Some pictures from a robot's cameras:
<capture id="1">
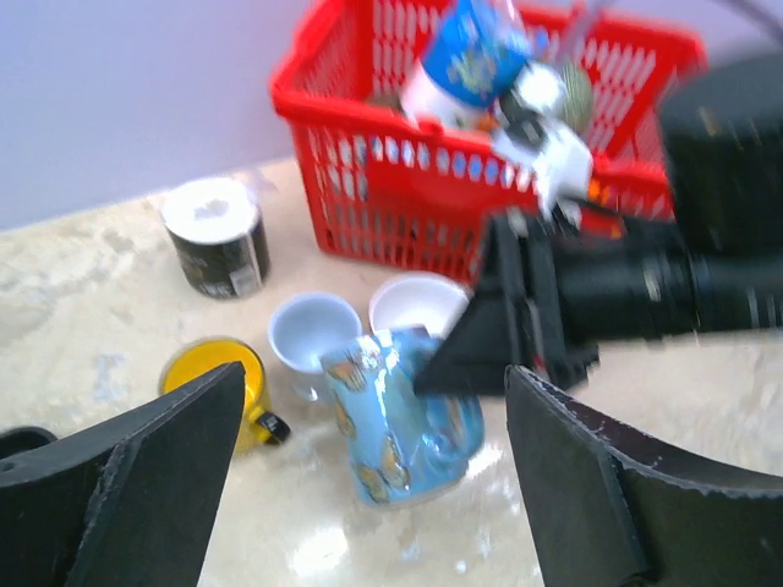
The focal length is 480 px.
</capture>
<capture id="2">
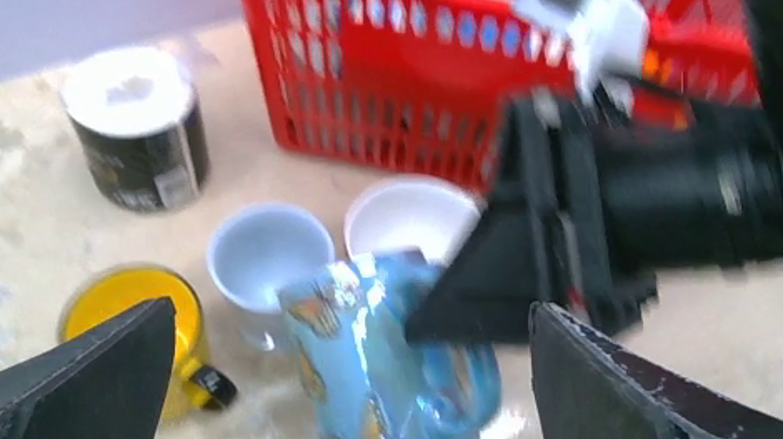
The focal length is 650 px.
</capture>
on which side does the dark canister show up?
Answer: Left
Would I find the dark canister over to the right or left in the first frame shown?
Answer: Left
